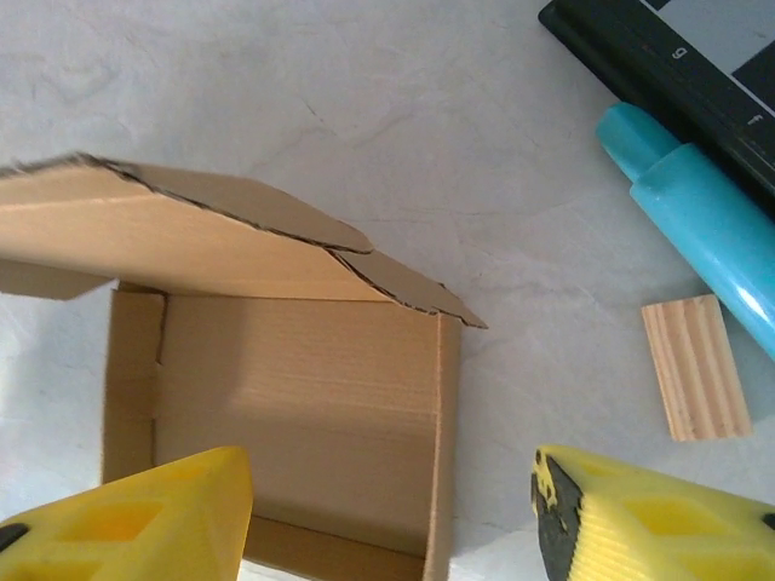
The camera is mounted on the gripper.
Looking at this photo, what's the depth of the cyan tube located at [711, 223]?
7.5in
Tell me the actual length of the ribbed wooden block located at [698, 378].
2.3in
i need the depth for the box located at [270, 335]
11.9in
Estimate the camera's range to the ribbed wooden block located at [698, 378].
7.9in
